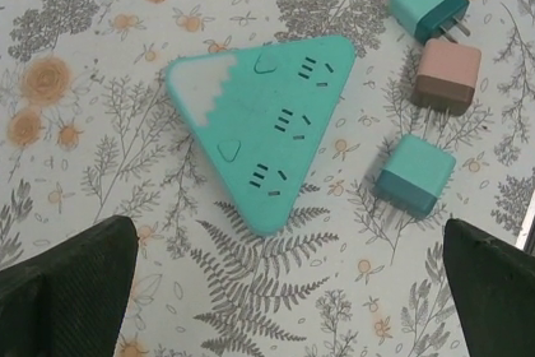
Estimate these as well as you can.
Teleop check — nudging the hand 60 cm forward, would it still be short of the teal plug at column 428, row 5?

No

How far ahead of the fingertips, in the direction they point, is the socket at column 257, row 106?

17.0 cm

With a tolerance of 5 cm, is the gripper pointed at the socket at column 257, row 106?

No

